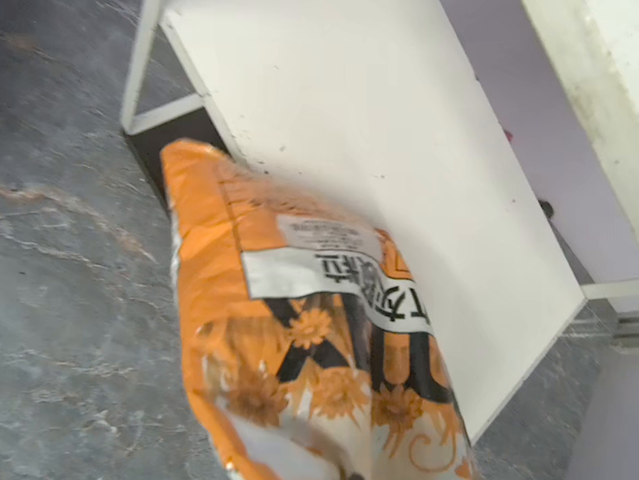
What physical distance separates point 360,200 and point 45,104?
266 millimetres

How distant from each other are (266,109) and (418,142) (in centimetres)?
10.6

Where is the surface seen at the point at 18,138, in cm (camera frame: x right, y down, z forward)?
(-22.6, -7.1, 34.9)

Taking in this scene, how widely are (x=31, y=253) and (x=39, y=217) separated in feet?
0.083

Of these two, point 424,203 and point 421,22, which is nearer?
point 424,203

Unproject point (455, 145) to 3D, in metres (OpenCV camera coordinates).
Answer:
(0.093, -0.060, 0.314)

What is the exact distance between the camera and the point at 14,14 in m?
0.363

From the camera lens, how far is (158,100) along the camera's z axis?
40.2 centimetres

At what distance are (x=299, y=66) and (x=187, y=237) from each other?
15.9cm

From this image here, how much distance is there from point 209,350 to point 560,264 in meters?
0.318

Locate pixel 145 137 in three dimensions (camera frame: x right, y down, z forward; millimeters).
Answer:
(-146, -80, 387)

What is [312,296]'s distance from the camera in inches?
4.65

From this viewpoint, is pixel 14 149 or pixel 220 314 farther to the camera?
pixel 14 149

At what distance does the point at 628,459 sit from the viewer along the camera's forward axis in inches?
21.30

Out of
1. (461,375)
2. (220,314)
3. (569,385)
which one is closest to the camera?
(220,314)

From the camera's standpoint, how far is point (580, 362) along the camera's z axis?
2.001 ft

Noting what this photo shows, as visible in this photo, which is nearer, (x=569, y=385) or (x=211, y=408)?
(x=211, y=408)

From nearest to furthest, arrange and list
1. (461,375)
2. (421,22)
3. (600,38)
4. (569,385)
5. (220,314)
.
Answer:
(600,38)
(220,314)
(461,375)
(421,22)
(569,385)

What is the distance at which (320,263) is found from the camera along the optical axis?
0.414 ft

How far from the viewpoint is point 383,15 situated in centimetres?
30.4

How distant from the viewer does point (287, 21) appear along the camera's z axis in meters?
0.266

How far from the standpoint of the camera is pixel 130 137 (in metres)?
0.382

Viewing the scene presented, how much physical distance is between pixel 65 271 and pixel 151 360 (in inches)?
3.53
